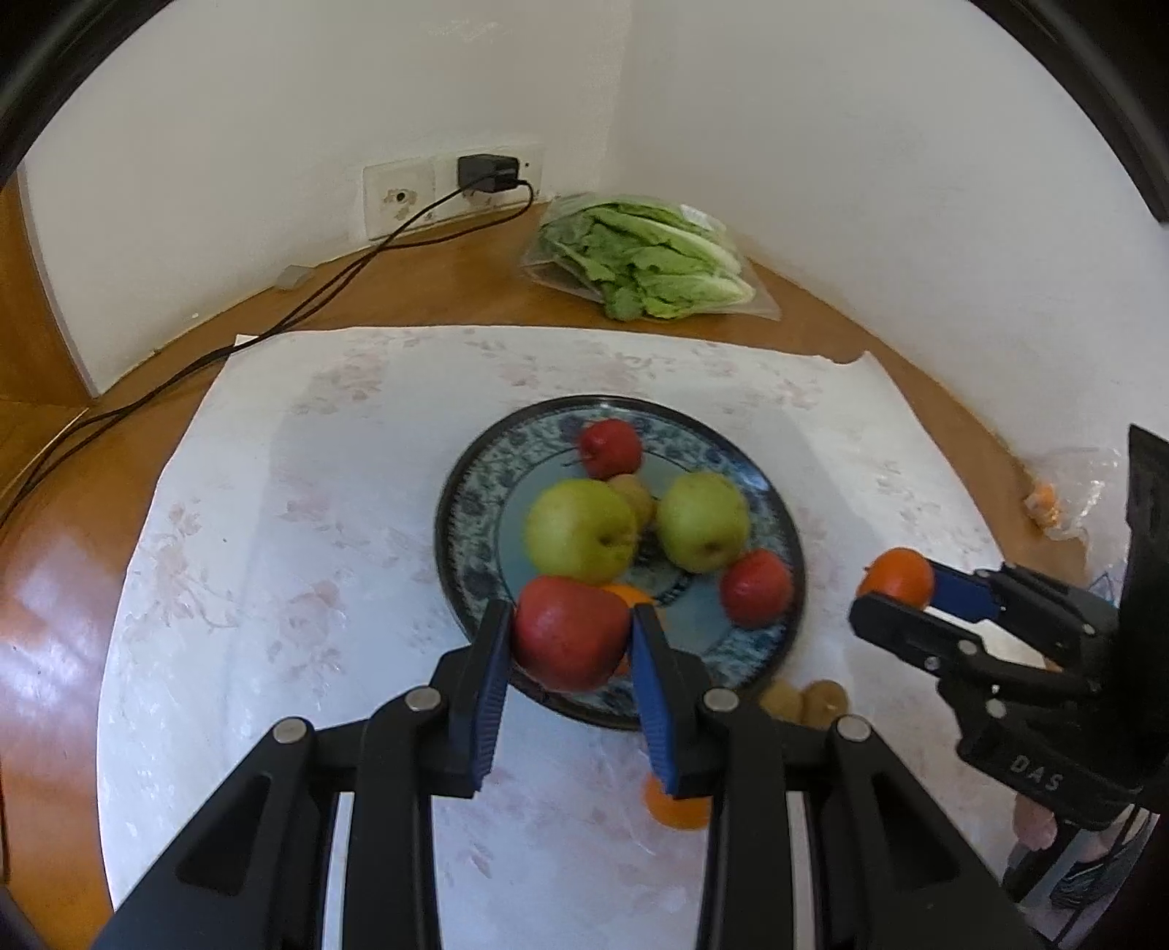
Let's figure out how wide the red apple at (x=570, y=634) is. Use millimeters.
I'd put it at 29 millimetres.
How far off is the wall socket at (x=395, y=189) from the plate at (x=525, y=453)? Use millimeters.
About 379 millimetres.
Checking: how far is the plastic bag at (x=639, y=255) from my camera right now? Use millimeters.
I'd say 338 millimetres.
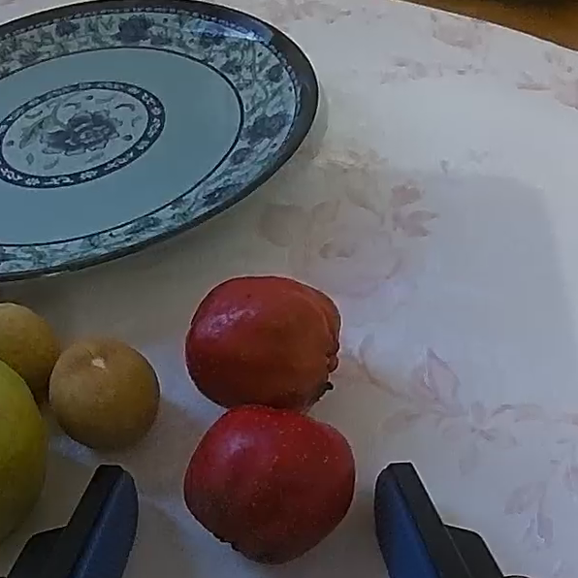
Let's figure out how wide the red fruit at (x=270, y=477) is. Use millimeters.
I'd put it at 29 millimetres.
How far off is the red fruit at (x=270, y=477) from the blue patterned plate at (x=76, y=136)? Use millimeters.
About 153 millimetres.
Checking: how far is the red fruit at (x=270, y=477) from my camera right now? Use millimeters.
I'd say 101 millimetres.
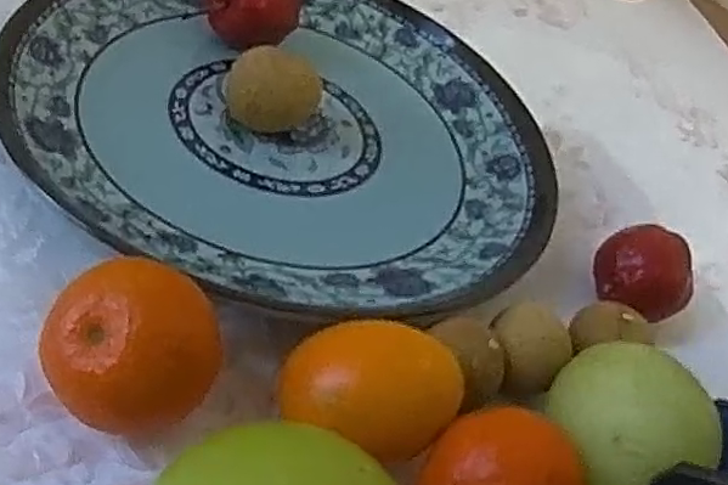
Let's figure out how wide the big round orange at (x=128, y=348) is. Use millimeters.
I'd put it at 35 millimetres.
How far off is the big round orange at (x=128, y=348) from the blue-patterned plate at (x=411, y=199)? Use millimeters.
About 116 millimetres.
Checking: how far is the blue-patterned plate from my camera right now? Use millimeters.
I'd say 217 millimetres.
